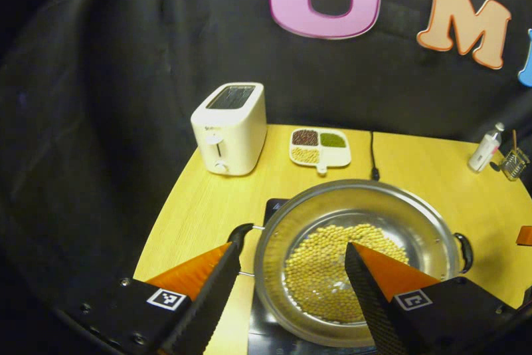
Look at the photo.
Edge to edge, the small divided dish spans 16.0 centimetres.
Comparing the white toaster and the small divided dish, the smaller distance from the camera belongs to the white toaster.
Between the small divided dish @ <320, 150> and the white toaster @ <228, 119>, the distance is 25.9 centimetres.
